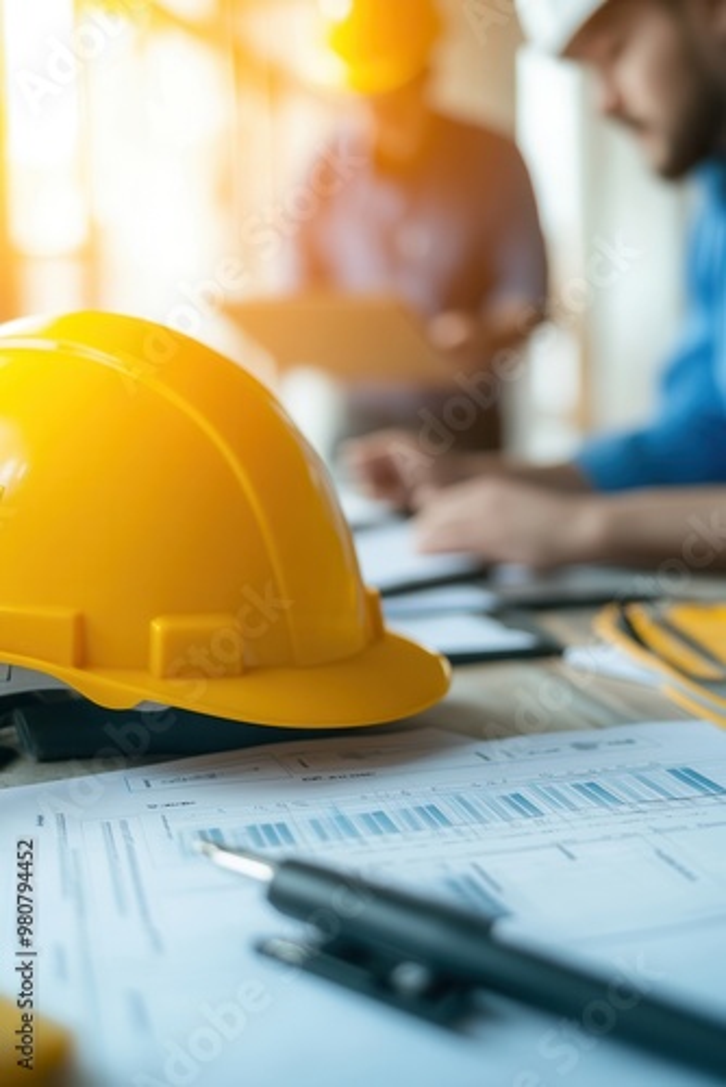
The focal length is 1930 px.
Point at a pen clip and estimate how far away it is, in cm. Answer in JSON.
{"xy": [377, 977], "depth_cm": 34.3}
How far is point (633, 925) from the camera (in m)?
0.360
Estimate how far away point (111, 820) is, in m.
0.402
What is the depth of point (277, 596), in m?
0.437
